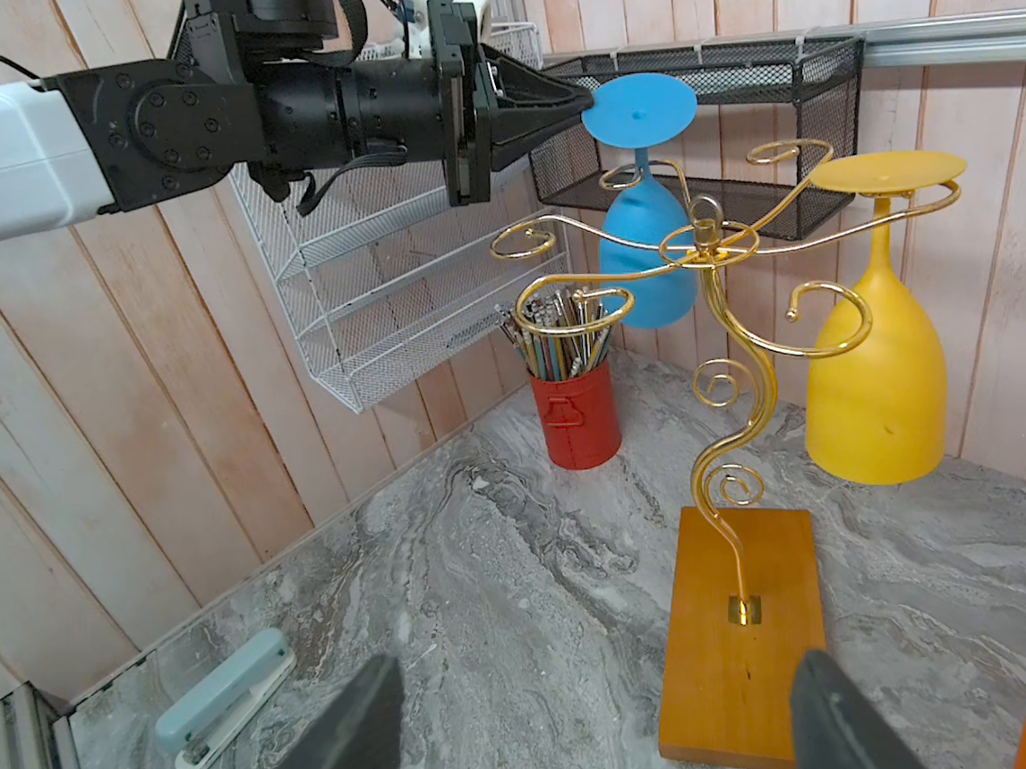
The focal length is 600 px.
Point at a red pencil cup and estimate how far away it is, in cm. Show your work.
Pixel: (579, 414)
Opposite edges: (542, 426), (616, 411)
Apparent size = √((616 - 542)² + (426 - 411)²) = 76 px
Actual size ≈ 8.4 cm
Distance = focal length · actual size / apparent size = 600 · 8.4 / 76 = 66.3 cm
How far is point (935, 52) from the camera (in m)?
0.470
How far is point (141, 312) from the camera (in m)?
0.580
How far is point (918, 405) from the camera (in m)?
0.341
